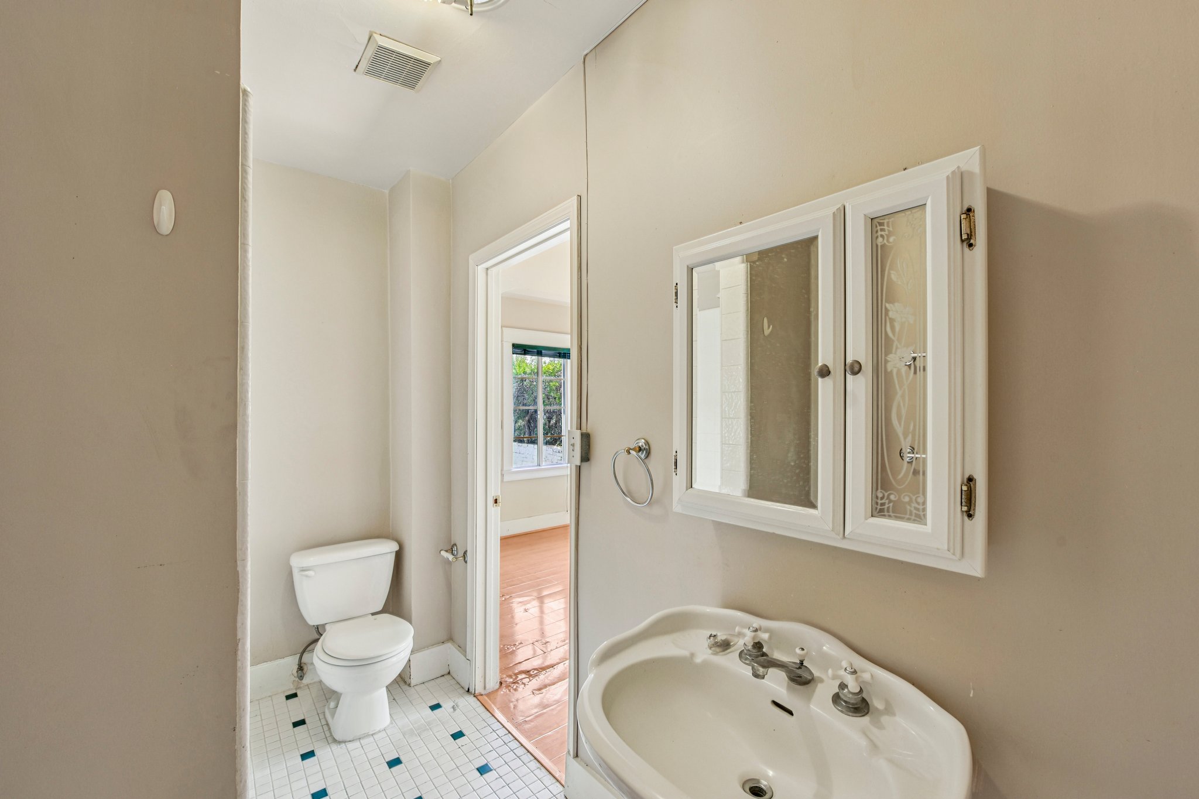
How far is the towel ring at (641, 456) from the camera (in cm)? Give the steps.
Endpoints: (638, 438), (644, 506)
Real size: about 19.7 cm
Size in pixels = sqrt((644 - 638)^2 + (506 - 438)^2) = 68 px
Focal length: about 470 px
Depth = focal length * real size / size in pixels = 470 * 19.7 / 68 = 136.2 cm
